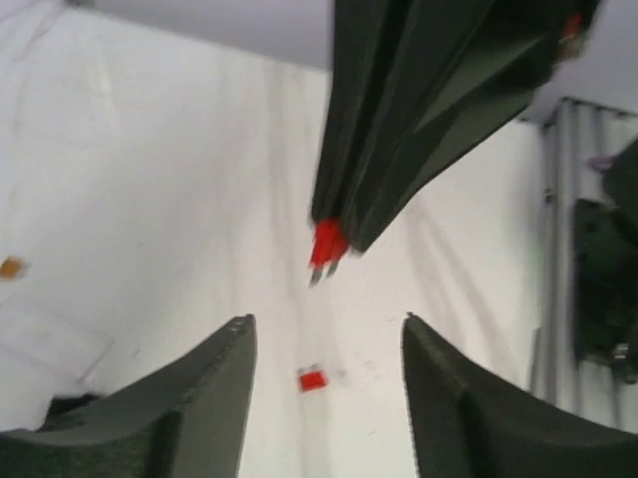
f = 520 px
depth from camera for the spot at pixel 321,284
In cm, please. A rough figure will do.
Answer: About 44 centimeters
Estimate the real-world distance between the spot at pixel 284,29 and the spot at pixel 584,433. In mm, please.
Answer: About 727 millimeters
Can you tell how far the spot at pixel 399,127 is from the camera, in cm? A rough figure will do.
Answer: About 13 centimeters
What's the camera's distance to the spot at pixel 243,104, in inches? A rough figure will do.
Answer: About 24 inches
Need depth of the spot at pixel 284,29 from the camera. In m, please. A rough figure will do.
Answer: About 0.72 meters
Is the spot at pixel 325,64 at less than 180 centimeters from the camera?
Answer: Yes
